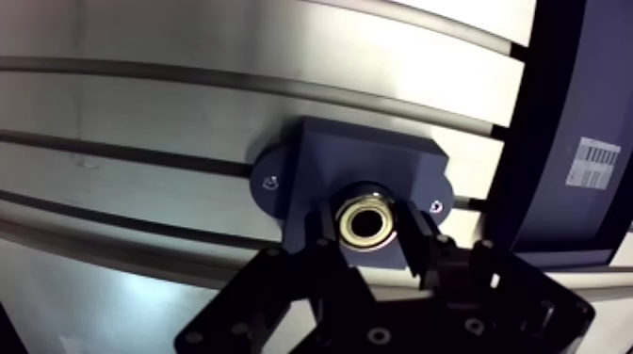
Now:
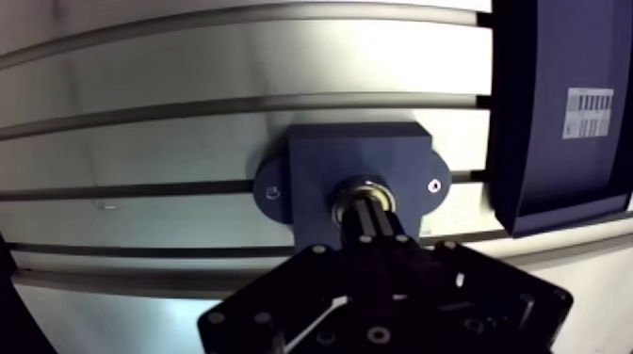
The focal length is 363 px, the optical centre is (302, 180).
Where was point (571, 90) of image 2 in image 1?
[583, 140]
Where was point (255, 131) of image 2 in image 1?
[265, 114]
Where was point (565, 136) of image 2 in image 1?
[568, 182]
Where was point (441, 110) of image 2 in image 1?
[457, 132]
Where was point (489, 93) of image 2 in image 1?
[507, 125]
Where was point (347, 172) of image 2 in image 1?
[355, 177]
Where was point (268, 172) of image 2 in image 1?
[272, 160]
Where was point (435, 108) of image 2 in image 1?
[452, 129]
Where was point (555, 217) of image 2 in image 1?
[543, 259]
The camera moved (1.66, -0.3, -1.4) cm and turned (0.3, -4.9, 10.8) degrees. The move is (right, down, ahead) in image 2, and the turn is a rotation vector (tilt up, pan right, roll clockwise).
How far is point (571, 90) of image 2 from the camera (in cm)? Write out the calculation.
Match in image 1: (583, 140)
Lens distortion: too large to triangulate
Depth by eye ≈ 18.4 cm
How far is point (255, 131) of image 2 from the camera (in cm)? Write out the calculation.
Match in image 1: (265, 114)
Lens distortion: small
With the camera's turn undone = (265, 114) rotated by (-0.3, 4.9, -10.8) degrees = (285, 122)
Shift in x = 285 − 255 = 30 px
Pixels from centre = 285 − 302 = -17 px
Depth = (focal length × move right − pixels from centre × move ahead) ÷ shift = (363 × 1.66 − (-17) × (-1.4)) ÷ 30 = (602.58 − 23.8) ÷ 30 = 578.78 ÷ 30 = 19.3 cm
